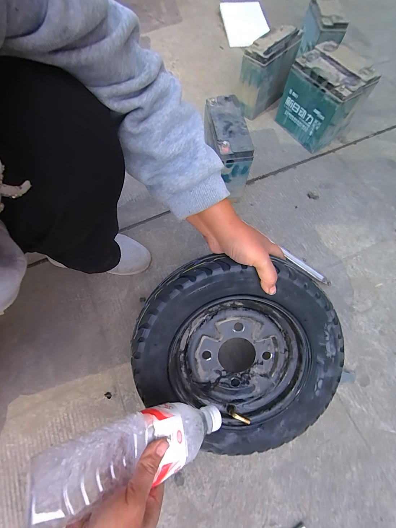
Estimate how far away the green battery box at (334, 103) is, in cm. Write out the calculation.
Edge pixels: (352, 50), (292, 137)
Real span ≈ 29.3 cm
Span in pixels = √((352 − 292)² + (137 − 50)²) = 106 px
Focal length ≈ 230 px
Depth = focal length × real span ÷ span in pixels = 230 × 29.3 ÷ 106 = 63.6 cm
